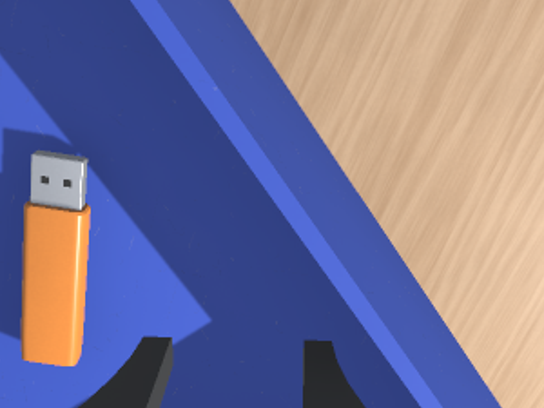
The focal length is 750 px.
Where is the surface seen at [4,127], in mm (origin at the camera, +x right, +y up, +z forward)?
(-63, 18, 181)

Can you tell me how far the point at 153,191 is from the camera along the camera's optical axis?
0.606 feet

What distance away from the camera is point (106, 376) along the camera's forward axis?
201 mm

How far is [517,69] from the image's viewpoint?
6.95 inches

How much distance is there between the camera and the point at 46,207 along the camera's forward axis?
0.586 feet

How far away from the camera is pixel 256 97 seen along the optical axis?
0.13 meters

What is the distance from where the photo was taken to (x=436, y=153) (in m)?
0.18

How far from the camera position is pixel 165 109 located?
17.9 cm

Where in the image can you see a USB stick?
(55, 260)

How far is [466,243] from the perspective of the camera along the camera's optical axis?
19.0 cm
